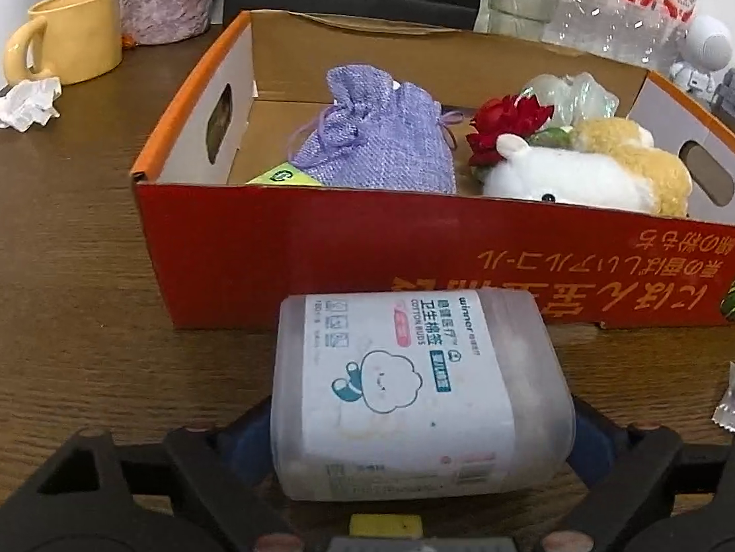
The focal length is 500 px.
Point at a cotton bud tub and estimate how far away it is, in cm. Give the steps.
Pixel: (414, 393)
Edge pixels: (273, 400), (567, 389)
Size in pixels = √((567 − 273)² + (400 − 389)²) = 294 px
Actual size ≈ 7.8 cm
Depth = focal length × actual size ÷ size in pixels = 500 × 7.8 ÷ 294 = 13.3 cm
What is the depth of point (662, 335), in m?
0.229
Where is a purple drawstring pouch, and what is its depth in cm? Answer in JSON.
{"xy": [381, 135], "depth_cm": 23.8}
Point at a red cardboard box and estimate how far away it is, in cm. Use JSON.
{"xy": [494, 267], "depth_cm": 17.9}
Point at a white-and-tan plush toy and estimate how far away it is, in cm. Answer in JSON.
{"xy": [586, 175], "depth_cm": 23.4}
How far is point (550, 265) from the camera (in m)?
0.182
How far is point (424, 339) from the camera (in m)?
0.137
